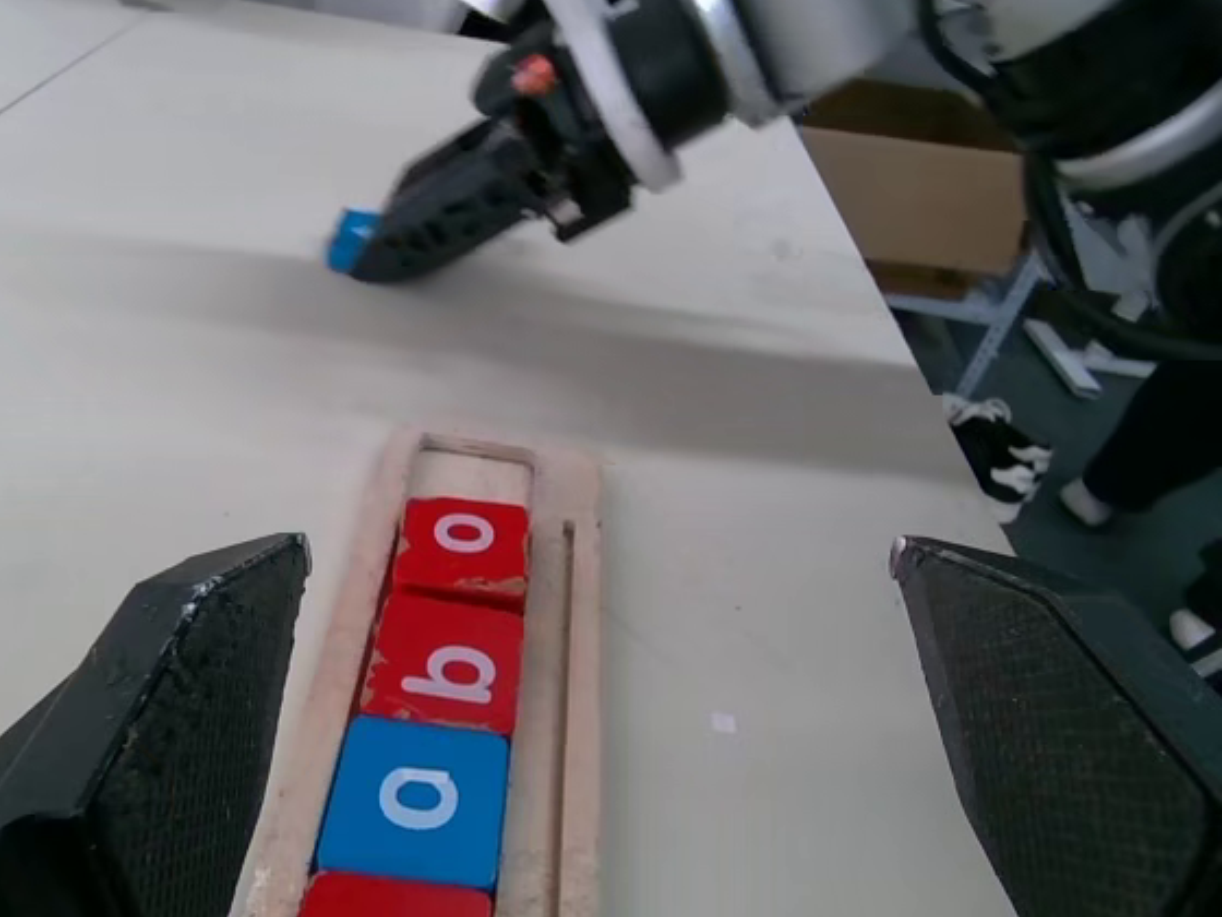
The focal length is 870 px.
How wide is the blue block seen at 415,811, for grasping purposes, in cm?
3.3cm

